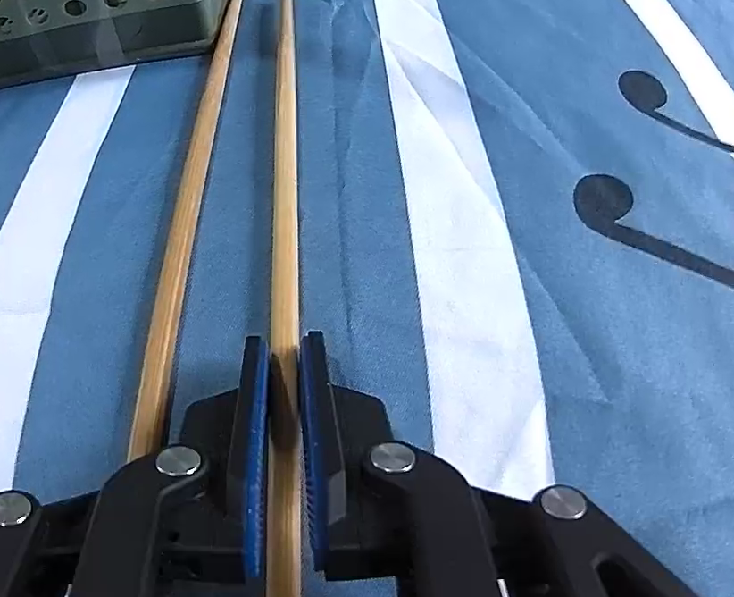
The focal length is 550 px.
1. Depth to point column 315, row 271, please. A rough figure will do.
15 cm.
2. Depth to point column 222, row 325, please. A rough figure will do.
14 cm.
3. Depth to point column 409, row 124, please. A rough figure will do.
18 cm.
